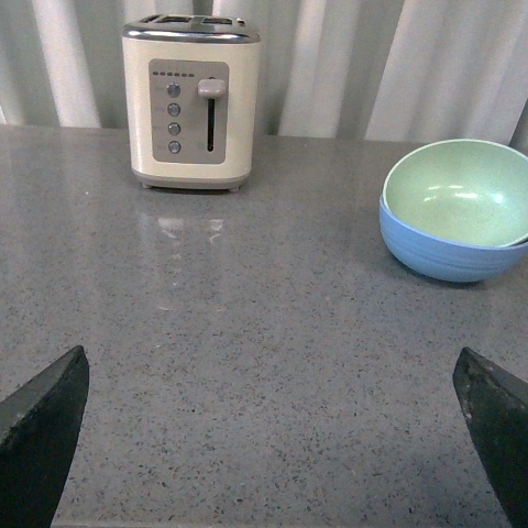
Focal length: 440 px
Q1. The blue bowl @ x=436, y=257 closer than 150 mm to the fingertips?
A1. Nope

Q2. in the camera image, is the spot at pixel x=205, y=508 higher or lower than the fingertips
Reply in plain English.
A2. The spot at pixel x=205, y=508 is lower in the camera image.

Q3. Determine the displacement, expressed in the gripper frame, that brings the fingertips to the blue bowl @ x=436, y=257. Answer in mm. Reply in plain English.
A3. In gripper coordinates, the offset from the fingertips to the blue bowl @ x=436, y=257 is 167 mm right, 105 mm down and 244 mm forward.

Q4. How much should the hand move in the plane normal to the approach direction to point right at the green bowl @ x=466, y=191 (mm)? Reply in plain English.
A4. It's 233 mm right and 81 mm down in the gripper's frame.

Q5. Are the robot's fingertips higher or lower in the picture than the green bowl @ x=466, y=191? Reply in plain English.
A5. The robot's fingertips are lower in the picture.

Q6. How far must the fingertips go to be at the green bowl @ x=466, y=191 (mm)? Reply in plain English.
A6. 420 mm, roughly.

